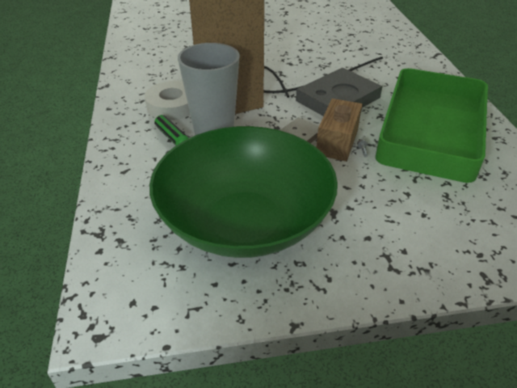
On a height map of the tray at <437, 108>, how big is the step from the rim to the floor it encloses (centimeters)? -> approximately 2.8 centimetres
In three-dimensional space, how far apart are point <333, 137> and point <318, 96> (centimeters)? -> approximately 11.1 centimetres
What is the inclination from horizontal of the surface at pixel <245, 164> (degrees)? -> approximately 44°
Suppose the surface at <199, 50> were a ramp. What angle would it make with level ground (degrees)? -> approximately 84°
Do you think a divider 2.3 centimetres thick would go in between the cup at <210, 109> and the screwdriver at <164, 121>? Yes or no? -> no
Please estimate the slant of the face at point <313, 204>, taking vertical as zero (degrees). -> approximately 41°
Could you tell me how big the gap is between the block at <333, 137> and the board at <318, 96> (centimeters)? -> approximately 0.7 centimetres
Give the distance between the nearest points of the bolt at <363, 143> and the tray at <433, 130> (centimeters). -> approximately 1.0 centimetres
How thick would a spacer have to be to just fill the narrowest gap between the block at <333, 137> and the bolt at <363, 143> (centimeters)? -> approximately 0.5 centimetres
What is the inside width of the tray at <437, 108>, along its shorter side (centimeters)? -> approximately 10.9 centimetres
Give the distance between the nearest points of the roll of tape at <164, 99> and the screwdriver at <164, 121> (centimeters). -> approximately 1.0 centimetres
